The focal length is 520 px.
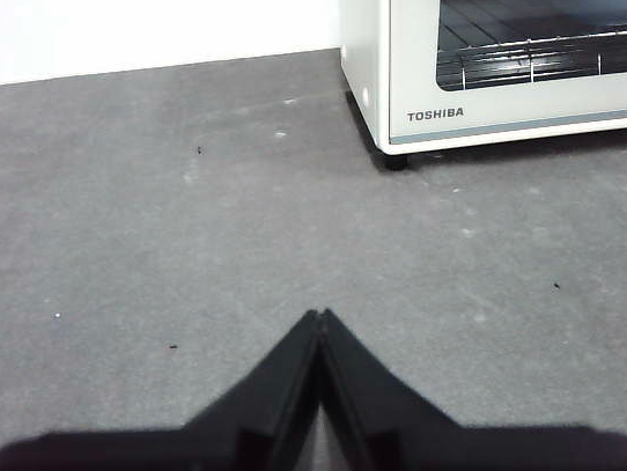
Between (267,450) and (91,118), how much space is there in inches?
22.34

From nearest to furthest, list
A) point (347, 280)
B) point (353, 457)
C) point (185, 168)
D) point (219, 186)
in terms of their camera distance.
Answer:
point (353, 457)
point (347, 280)
point (219, 186)
point (185, 168)

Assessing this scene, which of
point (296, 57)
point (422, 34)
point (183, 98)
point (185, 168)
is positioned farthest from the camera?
point (296, 57)

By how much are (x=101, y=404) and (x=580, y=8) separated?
1.241ft

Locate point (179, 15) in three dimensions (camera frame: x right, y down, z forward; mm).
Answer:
(-169, -279, 662)

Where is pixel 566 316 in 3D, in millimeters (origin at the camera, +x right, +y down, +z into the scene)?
(135, 43, 283)

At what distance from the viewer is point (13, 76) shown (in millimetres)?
675

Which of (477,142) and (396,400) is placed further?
(477,142)

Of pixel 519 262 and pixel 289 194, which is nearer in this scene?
pixel 519 262

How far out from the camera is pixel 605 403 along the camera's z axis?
23.8 centimetres

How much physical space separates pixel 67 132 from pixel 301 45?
0.32m

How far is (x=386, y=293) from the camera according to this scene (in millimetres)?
308

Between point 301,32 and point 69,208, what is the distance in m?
0.41

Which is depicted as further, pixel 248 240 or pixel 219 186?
pixel 219 186

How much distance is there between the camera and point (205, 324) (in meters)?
0.30

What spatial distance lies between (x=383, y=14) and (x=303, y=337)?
0.28 meters

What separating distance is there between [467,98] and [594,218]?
119 mm

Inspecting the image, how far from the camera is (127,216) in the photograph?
1.309ft

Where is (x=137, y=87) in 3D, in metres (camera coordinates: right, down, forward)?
(-0.214, -0.180, 0.636)

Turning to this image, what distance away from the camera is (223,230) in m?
0.38

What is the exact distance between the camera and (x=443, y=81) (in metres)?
0.37

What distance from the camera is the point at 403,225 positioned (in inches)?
14.28

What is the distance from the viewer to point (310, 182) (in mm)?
421
